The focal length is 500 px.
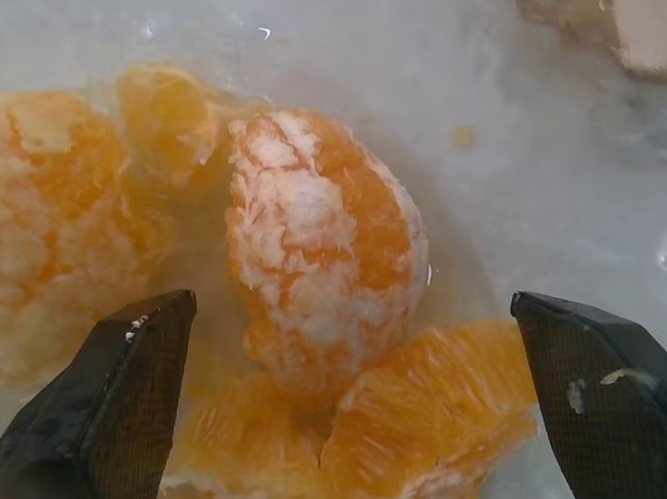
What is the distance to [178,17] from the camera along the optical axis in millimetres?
121

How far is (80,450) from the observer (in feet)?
0.178

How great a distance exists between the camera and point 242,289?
0.089 metres

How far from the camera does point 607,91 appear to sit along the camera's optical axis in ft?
0.466

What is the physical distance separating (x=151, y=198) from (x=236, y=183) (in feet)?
0.063

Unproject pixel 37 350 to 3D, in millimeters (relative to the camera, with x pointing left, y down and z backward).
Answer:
(53, 18, -85)

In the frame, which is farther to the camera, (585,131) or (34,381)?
(585,131)

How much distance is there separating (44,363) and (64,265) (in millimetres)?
20

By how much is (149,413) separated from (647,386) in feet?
0.228

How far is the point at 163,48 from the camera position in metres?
0.119

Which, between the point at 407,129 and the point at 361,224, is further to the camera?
the point at 407,129

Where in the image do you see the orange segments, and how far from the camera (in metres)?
[327,262], 0.089 metres

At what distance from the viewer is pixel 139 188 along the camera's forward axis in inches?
3.74

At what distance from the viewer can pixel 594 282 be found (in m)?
0.133

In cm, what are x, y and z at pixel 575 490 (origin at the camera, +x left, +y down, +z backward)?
(-3.8, 3.8, -7.9)

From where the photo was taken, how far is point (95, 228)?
8.4 centimetres

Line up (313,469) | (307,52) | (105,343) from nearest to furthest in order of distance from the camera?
(105,343), (313,469), (307,52)

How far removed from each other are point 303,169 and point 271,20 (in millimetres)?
54
